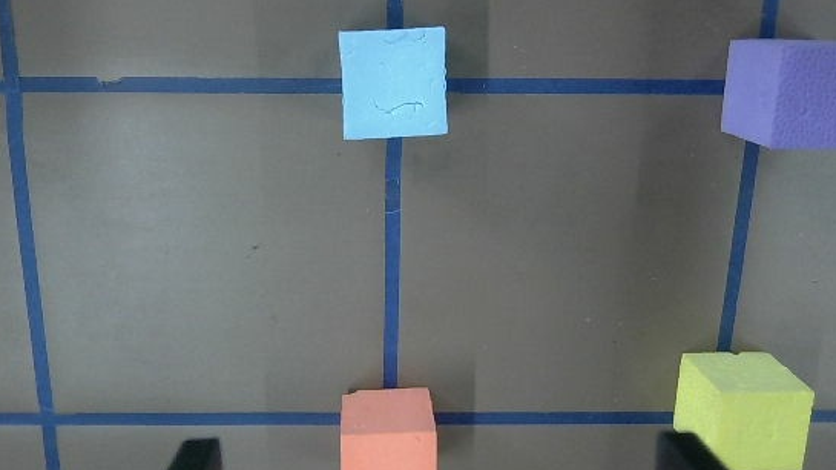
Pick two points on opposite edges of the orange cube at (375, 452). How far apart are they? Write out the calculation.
True span ≈ 6.1 cm
Endpoints: (341, 452), (436, 452)
Apparent span = 436 − 341 = 95 px
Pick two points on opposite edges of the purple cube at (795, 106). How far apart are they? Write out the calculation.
True span ≈ 6.1 cm
Endpoints: (795, 40), (795, 148)
Apparent span = 148 − 40 = 108 px
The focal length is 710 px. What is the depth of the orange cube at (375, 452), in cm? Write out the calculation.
Distance from the camera = focal length × true span / apparent span = 710 × 6.1 / 95 = 45.6 cm
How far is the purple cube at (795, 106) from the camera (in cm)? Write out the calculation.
Distance from the camera = focal length × true span / apparent span = 710 × 6.1 / 108 = 40.1 cm
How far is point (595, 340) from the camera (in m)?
0.504
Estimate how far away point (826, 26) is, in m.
0.454
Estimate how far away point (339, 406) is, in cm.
51.3
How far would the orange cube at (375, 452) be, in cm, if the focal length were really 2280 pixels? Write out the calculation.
Distance from the camera = focal length × true span / apparent span = 2280 × 6.1 / 95 = 146.4 cm
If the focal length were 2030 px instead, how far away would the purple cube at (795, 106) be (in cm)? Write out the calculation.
Distance from the camera = focal length × true span / apparent span = 2030 × 6.1 / 108 = 114.7 cm
